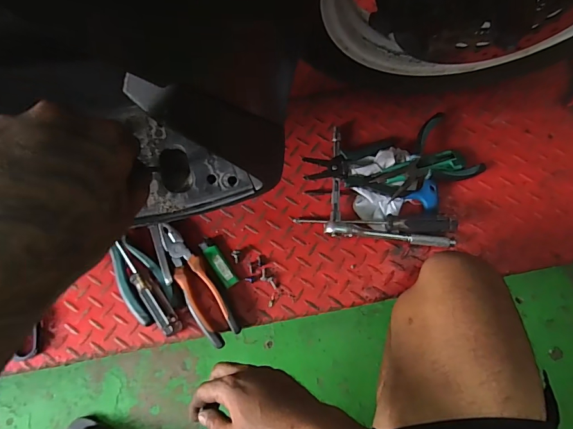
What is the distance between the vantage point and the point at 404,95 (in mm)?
648

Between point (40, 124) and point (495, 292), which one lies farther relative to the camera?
point (495, 292)

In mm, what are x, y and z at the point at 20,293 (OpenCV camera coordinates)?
(-111, 33, 171)

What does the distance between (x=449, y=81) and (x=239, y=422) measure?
0.586 meters

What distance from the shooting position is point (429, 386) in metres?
0.402

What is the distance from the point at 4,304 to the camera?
16.5cm

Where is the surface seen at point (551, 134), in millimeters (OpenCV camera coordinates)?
(435, -132, 615)

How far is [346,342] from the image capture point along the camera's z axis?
0.691 meters

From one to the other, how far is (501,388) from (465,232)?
0.848 ft

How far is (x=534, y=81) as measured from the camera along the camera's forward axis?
24.87 inches

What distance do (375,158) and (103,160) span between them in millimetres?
476

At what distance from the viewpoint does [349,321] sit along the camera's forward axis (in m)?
0.698

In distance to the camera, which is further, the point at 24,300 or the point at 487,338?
the point at 487,338

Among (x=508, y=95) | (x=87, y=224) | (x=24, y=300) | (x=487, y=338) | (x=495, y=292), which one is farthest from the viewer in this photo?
(x=508, y=95)

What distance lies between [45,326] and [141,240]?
0.586 ft

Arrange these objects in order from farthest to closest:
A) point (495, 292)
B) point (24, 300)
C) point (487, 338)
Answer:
point (495, 292) → point (487, 338) → point (24, 300)

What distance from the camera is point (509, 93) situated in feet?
2.067

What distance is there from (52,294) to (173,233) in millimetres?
413

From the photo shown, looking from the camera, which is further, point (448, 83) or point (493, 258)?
point (448, 83)

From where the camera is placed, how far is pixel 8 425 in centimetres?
69.4

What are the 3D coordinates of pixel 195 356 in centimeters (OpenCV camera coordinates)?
(-16.0, 25.4, 70.5)

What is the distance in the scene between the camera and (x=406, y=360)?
1.427ft

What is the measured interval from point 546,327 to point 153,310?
0.677m
